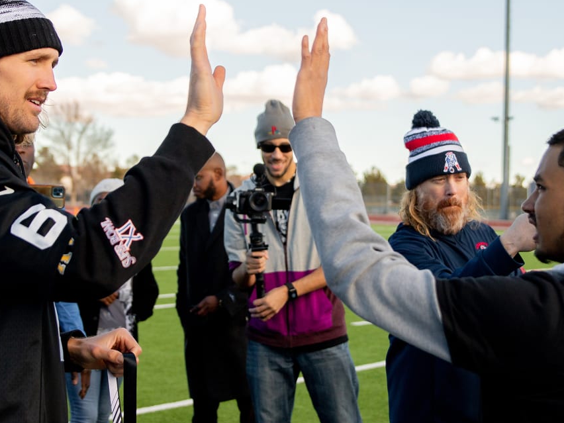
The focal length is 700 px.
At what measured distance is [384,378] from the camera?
23.1ft

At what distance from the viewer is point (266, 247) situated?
177 inches

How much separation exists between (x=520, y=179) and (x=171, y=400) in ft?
156

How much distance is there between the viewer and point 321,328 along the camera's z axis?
4357 millimetres

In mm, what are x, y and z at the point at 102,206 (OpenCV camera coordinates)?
(-409, -12, 1588)

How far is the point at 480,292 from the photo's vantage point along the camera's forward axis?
1.49 meters

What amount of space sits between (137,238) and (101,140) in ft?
222

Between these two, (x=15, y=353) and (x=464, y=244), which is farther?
(x=464, y=244)

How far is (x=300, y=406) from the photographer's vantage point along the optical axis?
6.17m

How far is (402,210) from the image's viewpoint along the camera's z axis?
348 centimetres

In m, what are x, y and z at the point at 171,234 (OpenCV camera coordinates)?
(-4.71, 0.99, 29.72)

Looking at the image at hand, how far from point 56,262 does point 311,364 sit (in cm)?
299

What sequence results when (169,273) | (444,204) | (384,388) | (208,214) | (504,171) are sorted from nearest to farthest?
(444,204) → (208,214) → (384,388) → (169,273) → (504,171)

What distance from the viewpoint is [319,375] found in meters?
4.29

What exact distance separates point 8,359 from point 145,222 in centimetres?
47

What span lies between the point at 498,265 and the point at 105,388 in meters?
3.22

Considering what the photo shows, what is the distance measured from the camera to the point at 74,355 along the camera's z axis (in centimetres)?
212

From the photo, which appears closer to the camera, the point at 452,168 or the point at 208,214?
the point at 452,168

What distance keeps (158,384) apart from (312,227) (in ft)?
18.6

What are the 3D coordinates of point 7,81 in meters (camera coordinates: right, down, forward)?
(-0.73, -0.35, 1.85)

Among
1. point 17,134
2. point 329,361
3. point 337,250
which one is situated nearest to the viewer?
point 337,250

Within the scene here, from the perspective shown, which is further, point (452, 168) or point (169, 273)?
point (169, 273)

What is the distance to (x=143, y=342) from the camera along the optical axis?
345 inches
